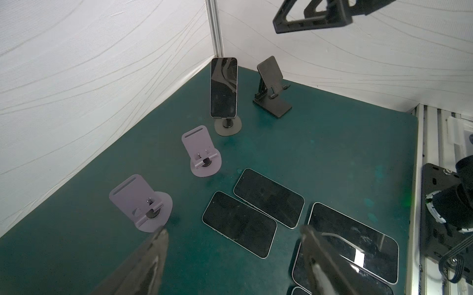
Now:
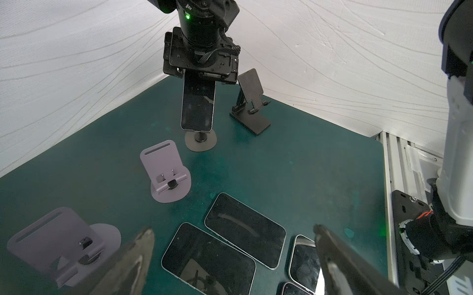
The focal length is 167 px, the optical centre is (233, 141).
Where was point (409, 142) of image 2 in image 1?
[453, 113]
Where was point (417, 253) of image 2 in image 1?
[444, 221]
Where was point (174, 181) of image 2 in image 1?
[207, 158]
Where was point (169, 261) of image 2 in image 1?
[208, 218]
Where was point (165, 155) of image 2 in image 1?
[200, 138]
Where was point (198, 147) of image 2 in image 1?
[225, 132]
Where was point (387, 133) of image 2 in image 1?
[426, 105]
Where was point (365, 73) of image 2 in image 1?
[394, 43]
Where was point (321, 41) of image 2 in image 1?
hidden
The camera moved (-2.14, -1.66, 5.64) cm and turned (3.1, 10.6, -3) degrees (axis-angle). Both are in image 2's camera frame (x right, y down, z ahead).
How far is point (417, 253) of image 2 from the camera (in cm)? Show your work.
In image 1: (444, 221)
Lens distortion: small, but non-square pixels can throw off triangulation
Depth by eye ≈ 29.7 cm
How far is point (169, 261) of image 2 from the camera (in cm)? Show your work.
In image 1: (208, 218)
Lens distortion: small, but non-square pixels can throw off triangulation
Depth by eye ≈ 27.6 cm
